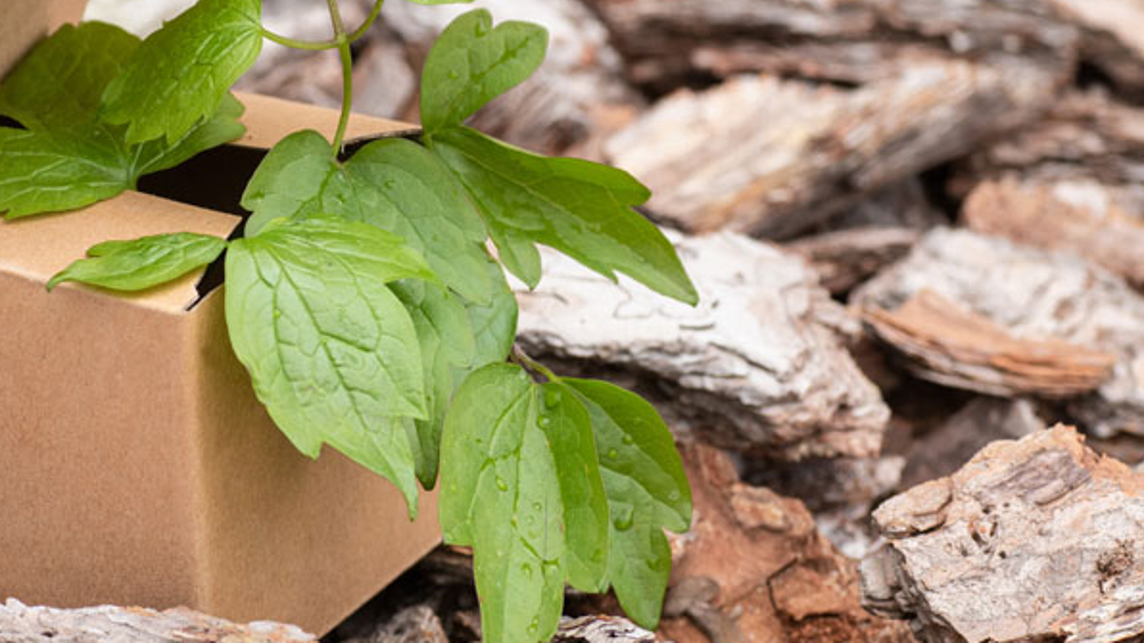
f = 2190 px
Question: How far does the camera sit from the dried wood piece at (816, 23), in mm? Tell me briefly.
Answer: Roughly 582 mm.

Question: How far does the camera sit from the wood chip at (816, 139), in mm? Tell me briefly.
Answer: Roughly 548 mm.

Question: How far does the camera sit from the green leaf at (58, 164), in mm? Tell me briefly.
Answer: Roughly 366 mm.

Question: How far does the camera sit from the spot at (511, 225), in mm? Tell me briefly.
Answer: Roughly 365 mm.

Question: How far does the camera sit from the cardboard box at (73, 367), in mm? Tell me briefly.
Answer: Roughly 347 mm.

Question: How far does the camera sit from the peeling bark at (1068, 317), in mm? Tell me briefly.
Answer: Roughly 502 mm.

